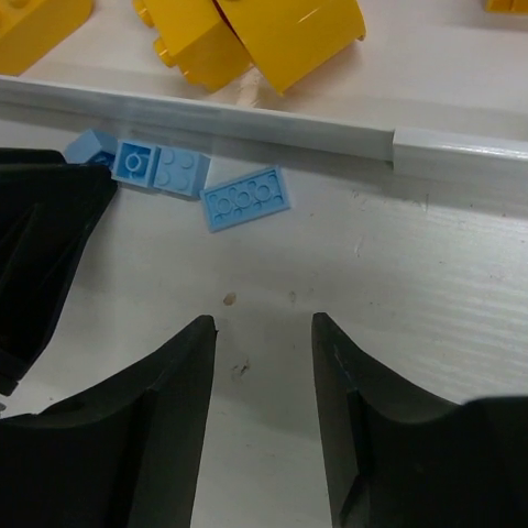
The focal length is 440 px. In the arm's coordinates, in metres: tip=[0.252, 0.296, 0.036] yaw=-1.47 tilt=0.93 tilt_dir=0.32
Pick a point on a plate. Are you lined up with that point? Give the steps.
Plate: pixel (245, 198)
Going straight down, the gripper lands at: (273, 319)
Gap right in the picture ≈ -0.010 m
Gap up in the picture ≈ 0.044 m
Picture right, in the arm's axes = (cos(yaw), sin(yaw)) = (cos(-1.47), sin(-1.47)) = (0.101, -0.995)
Picture up, in the arm's axes = (-sin(yaw), cos(yaw)) = (0.995, 0.101)
Move = gap right * picture right + gap up * picture up = -0.010 * (0.101, -0.995) + 0.044 * (0.995, 0.101) = (0.043, 0.014) m
Goal = tip + move = (0.252, 0.296) + (0.043, 0.014) = (0.295, 0.310) m
Distance to move = sqrt(0.043^2 + 0.014^2) = 0.045 m
Lined up (within 0.02 m)? 0.045 >= 0.02, so no
